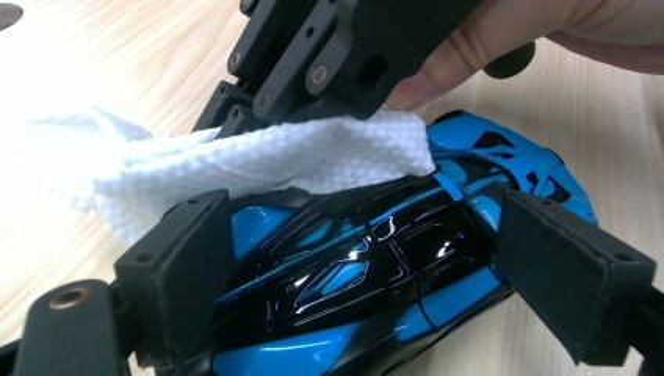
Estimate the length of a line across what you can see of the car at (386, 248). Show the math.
Physical size ≈ 4.9 cm
Edges: (362, 188), (427, 349)
Apparent size = √((427 - 362)² + (349 - 188)²) = 174 px
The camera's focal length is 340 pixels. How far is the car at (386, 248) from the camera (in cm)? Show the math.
Distance = focal length · physical size / apparent size = 340 · 4.9 / 174 = 9.6 cm
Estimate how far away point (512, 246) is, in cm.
8.3
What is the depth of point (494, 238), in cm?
9.7
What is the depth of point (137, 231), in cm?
9.5
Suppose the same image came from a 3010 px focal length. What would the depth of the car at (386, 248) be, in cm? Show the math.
Distance = focal length · physical size / apparent size = 3010 · 4.9 / 174 = 84.8 cm
